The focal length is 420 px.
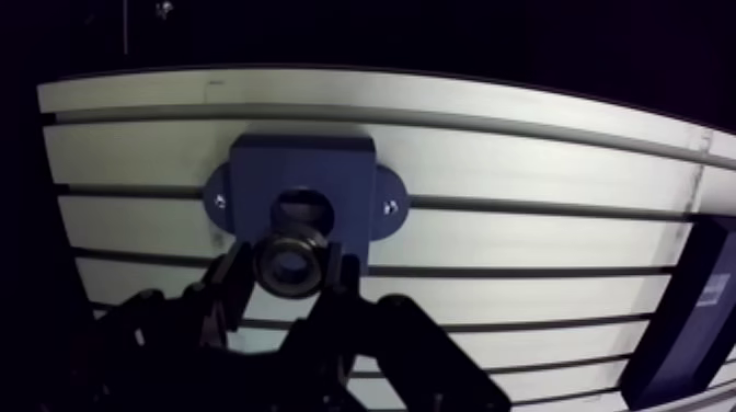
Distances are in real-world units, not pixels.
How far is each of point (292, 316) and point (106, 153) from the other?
166 millimetres

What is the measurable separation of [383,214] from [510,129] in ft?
0.298

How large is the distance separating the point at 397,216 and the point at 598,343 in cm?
23.1

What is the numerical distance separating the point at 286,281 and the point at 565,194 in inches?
7.23

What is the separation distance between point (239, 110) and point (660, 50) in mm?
270

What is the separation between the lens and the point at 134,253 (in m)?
0.266

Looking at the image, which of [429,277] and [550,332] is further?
[550,332]

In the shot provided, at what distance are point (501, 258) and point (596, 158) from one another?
9.2 centimetres

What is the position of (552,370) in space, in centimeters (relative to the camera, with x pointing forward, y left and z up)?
(32.7, -16.7, -13.6)

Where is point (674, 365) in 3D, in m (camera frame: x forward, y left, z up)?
(0.337, -0.332, -0.158)

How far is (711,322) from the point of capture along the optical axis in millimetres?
313

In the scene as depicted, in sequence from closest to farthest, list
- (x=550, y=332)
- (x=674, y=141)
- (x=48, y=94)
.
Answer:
1. (x=48, y=94)
2. (x=674, y=141)
3. (x=550, y=332)

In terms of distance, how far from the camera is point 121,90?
208 mm

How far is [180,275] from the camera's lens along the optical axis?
26.7cm

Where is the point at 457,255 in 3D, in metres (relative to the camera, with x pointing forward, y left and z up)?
(0.266, -0.060, -0.025)

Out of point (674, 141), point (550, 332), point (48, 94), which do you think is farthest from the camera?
point (550, 332)

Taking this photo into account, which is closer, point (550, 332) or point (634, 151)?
point (634, 151)

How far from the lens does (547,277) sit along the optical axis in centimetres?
27.9

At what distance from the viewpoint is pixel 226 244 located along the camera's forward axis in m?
0.256

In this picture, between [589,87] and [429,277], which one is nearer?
[589,87]

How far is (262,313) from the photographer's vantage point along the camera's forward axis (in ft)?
0.925

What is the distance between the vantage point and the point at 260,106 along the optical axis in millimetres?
224

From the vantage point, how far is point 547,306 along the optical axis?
0.291 meters
